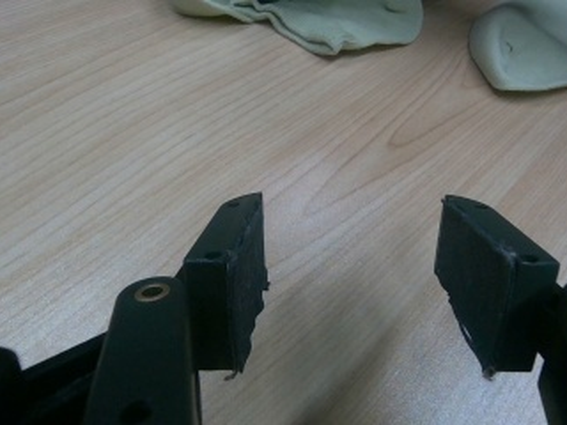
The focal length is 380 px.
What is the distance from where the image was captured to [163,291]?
72 millimetres

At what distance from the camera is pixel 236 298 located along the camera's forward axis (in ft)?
0.243

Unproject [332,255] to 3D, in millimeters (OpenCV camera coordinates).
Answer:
(17, 15, 128)

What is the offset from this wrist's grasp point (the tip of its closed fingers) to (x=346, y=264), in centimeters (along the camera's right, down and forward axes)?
(0.1, 1.1, 1.5)

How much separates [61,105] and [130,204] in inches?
2.46

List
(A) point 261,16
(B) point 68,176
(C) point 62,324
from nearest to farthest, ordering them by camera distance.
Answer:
(C) point 62,324, (B) point 68,176, (A) point 261,16

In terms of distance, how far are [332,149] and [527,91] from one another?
109 mm

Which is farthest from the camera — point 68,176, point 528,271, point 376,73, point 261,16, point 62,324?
point 261,16

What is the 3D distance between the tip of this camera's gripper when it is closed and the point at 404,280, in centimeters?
2.8

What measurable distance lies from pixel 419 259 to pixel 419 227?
13 mm

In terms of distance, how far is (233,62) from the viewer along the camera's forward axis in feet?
0.604

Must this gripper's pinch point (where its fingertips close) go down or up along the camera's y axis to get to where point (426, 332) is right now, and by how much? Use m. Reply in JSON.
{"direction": "down", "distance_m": 0.030}

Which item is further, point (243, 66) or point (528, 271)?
point (243, 66)

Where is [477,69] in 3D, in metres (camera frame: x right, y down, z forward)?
(0.099, -0.073, 0.187)

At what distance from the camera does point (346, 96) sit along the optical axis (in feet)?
0.567

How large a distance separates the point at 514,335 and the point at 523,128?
12.9 cm

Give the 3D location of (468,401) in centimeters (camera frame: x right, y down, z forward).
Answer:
(5.2, 5.3, 10.3)

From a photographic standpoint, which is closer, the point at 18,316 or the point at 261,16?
the point at 18,316

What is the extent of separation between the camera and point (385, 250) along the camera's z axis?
0.425 ft

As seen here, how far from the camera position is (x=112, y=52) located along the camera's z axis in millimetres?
186

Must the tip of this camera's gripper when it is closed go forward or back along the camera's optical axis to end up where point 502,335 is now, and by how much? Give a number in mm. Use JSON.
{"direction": "back", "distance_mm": 40}

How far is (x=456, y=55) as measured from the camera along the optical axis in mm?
193

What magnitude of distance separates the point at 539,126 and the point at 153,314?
7.08 inches

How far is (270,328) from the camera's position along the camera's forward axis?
115 millimetres

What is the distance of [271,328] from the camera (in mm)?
115

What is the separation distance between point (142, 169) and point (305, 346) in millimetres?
88
